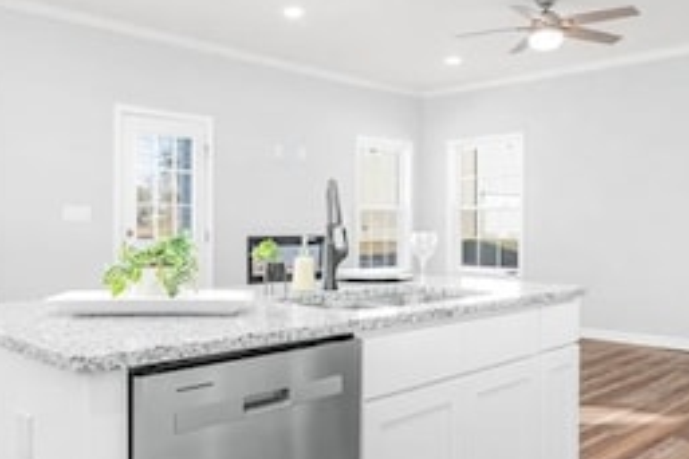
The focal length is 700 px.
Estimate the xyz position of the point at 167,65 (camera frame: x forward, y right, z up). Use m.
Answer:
(6.03, -1.54, 1.41)

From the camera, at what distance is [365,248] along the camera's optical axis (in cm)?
805

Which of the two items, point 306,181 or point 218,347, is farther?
point 306,181

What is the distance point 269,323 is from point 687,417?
3.54m

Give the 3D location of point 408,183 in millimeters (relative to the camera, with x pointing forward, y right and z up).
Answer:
(8472, 761, 547)

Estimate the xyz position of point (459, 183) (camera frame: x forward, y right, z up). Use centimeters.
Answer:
(828, 134, 53)

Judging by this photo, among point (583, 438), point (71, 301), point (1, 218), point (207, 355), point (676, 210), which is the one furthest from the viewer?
point (676, 210)

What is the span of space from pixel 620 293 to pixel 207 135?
13.9 ft

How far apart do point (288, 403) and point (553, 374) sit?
1399mm

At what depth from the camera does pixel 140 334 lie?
1519 mm

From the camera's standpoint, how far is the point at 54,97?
5.29 meters

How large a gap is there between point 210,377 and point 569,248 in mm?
6366

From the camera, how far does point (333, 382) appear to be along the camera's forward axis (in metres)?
1.73

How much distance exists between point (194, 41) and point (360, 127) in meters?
2.28

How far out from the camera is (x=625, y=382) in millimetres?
5214

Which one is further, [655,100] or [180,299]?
[655,100]

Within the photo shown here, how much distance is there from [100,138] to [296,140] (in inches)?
85.0

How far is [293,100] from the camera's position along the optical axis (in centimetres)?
712

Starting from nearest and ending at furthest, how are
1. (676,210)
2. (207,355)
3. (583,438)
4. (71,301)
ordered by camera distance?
(207,355)
(71,301)
(583,438)
(676,210)

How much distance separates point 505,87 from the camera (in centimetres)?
775

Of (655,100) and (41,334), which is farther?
(655,100)

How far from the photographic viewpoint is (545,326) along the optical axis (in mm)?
2610

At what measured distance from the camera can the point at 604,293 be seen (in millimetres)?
7028
